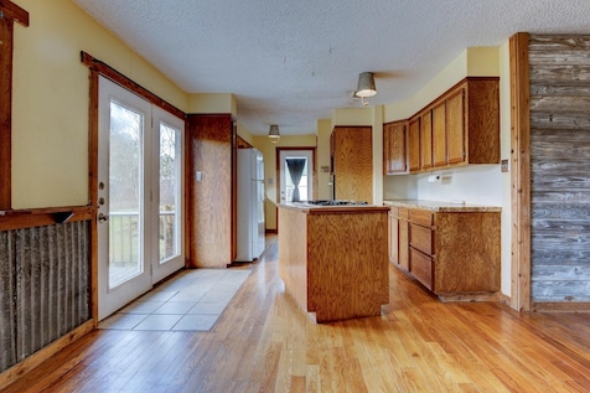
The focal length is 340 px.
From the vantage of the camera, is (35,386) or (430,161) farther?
(430,161)

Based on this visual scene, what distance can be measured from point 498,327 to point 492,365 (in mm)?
667

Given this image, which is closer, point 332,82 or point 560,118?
point 560,118

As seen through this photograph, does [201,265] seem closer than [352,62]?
No

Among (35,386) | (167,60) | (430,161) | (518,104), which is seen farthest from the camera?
(430,161)

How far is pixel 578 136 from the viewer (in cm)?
286

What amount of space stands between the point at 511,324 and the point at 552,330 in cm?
26

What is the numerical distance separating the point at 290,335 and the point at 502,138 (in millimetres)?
2594

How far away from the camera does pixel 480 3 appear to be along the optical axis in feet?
7.74

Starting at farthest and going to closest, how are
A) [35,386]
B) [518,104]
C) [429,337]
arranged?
[518,104] → [429,337] → [35,386]

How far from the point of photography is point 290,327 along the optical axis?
2585 mm

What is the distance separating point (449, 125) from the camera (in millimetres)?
3525

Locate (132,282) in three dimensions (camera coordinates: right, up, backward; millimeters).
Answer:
(-1538, -805, -3210)

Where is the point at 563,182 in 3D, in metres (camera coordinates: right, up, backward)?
(2.32, 0.12, -2.87)

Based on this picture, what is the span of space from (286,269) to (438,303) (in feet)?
4.85

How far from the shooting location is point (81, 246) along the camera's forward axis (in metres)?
2.48

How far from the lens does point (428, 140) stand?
411cm

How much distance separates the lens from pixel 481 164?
3201 mm

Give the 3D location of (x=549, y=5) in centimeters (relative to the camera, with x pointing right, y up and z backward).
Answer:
(186, 139, -240)

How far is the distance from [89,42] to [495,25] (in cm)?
320

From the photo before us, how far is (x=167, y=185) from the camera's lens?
4033mm

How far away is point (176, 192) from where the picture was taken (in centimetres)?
427

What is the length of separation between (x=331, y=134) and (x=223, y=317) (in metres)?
3.92
